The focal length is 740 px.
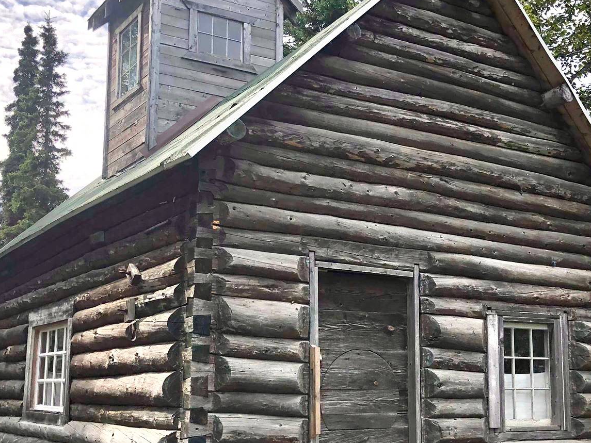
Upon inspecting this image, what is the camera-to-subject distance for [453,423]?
783 centimetres

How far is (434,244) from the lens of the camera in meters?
8.16

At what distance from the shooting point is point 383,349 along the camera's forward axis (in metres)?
7.78

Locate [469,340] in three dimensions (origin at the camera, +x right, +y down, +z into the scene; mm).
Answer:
(1942, 1326, 8130)

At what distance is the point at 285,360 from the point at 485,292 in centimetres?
273

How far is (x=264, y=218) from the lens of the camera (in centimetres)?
713

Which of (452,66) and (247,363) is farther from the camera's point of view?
(452,66)

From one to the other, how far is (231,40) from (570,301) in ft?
23.1

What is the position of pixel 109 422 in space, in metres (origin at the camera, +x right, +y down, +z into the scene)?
(-1.99, 2.15, 7.93)

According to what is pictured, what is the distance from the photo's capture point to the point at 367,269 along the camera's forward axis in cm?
766

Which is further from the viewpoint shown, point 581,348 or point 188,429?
point 581,348

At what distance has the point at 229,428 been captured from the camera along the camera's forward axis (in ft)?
21.3

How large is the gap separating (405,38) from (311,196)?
7.89 feet

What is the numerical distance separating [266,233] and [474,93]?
11.3 feet

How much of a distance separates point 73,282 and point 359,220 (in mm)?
4039

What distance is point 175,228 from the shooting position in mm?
7169

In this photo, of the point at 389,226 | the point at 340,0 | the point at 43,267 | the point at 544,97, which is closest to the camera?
the point at 389,226

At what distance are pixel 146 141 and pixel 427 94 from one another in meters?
4.77

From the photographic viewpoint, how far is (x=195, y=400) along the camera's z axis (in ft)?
21.1

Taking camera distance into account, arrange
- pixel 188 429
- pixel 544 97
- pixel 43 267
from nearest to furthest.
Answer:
pixel 188 429 < pixel 544 97 < pixel 43 267

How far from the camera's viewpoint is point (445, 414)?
7796mm

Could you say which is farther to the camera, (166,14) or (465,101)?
(166,14)

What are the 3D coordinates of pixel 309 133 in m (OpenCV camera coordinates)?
(0.15, -0.88, 7.60)
